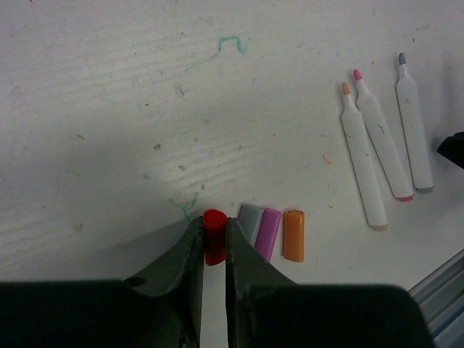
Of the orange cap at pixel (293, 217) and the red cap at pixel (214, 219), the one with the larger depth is the orange cap.
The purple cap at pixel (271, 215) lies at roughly 164 millimetres from the camera.
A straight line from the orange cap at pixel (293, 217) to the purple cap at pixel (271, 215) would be 17 millimetres long.
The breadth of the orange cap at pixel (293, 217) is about 12 millimetres.
